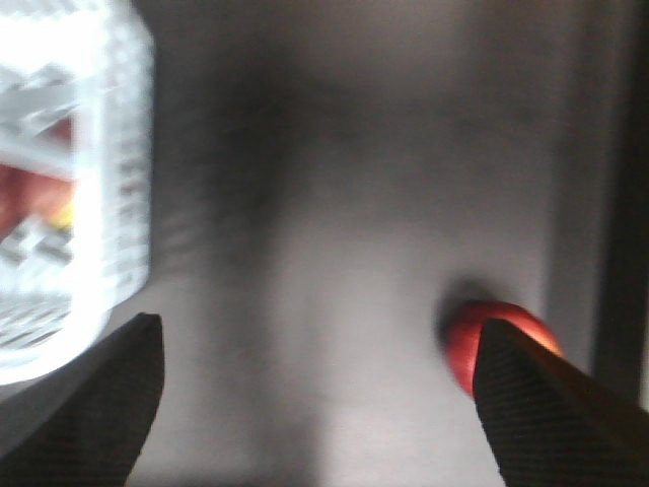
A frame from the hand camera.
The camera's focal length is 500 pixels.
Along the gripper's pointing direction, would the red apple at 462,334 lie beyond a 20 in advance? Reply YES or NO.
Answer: NO
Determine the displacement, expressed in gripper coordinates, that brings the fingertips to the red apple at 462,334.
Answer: Right by 10.9 cm / down by 14.4 cm / forward by 22.7 cm
